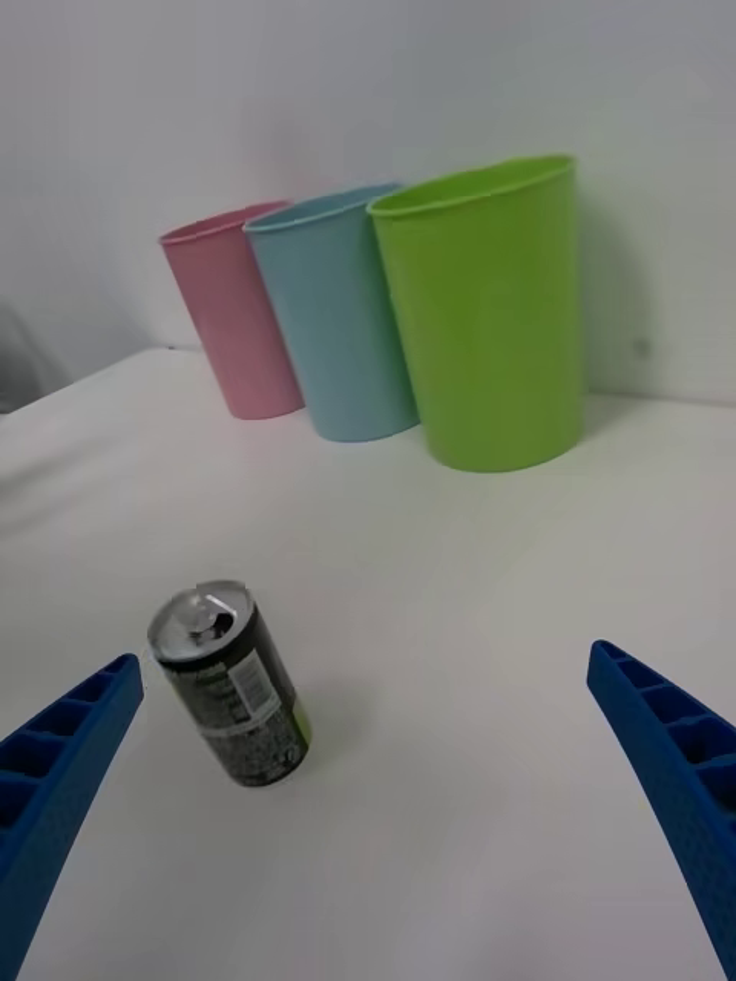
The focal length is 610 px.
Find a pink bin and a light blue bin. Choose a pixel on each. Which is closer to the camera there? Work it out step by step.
Pink bin: at (238, 308), depth ≈ 66.6 cm
Light blue bin: at (341, 316), depth ≈ 56.0 cm
Compare the depths: 56.0 < 66.6
Answer: light blue bin
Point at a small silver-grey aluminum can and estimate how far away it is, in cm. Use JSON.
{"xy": [230, 684], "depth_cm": 27.8}
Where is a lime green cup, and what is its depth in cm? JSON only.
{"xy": [488, 308], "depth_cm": 44.6}
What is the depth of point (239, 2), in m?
0.626
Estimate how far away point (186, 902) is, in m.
0.277
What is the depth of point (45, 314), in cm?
145.3
